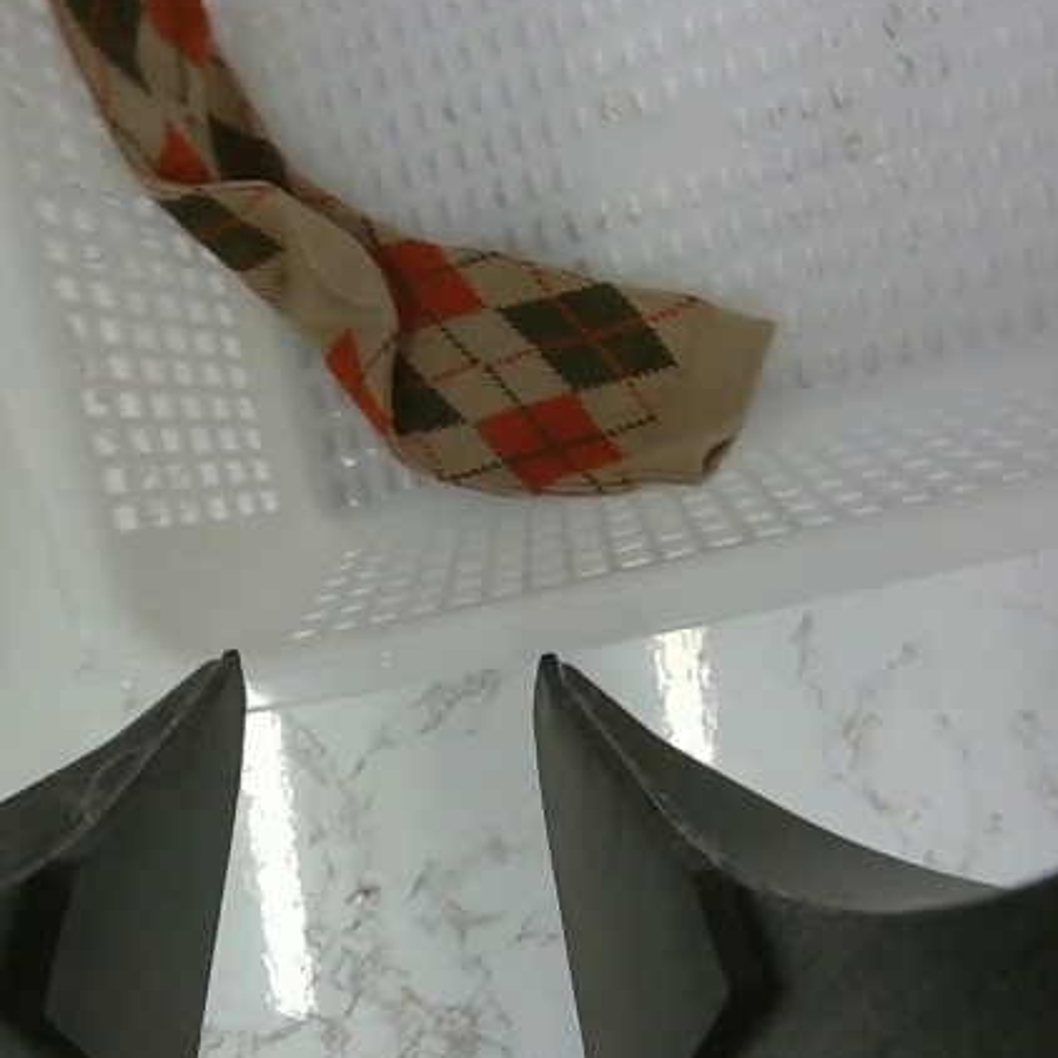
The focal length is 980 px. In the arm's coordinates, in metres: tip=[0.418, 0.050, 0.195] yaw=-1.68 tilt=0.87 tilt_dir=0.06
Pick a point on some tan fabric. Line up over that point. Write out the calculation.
Tan fabric: at (510, 374)
Spot straight below the gripper: (454, 637)
Offset right in the image ≈ 0.007 m
Offset up in the image ≈ 0.074 m
Image right, in the arm's axes = (cos(yaw), sin(yaw)) = (cos(-1.68), sin(-1.68)) = (-0.109, -0.994)
Image up, in the arm's axes = (-sin(yaw), cos(yaw)) = (0.994, -0.109)
Move = offset right × image right + offset up × image up = 0.007 × (-0.109, -0.994) + 0.074 × (0.994, -0.109) = (0.073, -0.015) m
Goal = tip + move = (0.418, 0.050) + (0.073, -0.015) = (0.491, 0.035) m
Length of the move = √(0.073² + (-0.015)²) = 0.075 m
Lined up to begin with (within 0.02 m)? 0.075 ≥ 0.02, so no
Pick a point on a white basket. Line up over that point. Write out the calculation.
White basket: at (916, 154)
Spot straight below the gripper: (454, 637)
Offset right in the image ≈ 0.129 m
Offset up in the image ≈ 0.138 m
Image right, in the arm's axes = (cos(yaw), sin(yaw)) = (cos(-1.68), sin(-1.68)) = (-0.109, -0.994)
Image up, in the arm's axes = (-sin(yaw), cos(yaw)) = (0.994, -0.109)
Move = offset right × image right + offset up × image up = 0.129 × (-0.109, -0.994) + 0.138 × (0.994, -0.109) = (0.123, -0.143) m
Goal = tip + move = (0.418, 0.050) + (0.123, -0.143) = (0.541, -0.093) m
Length of the move = √(0.123² + (-0.143)²) = 0.189 m
Lined up to begin with (within 0.02 m)? 0.189 ≥ 0.02, so no
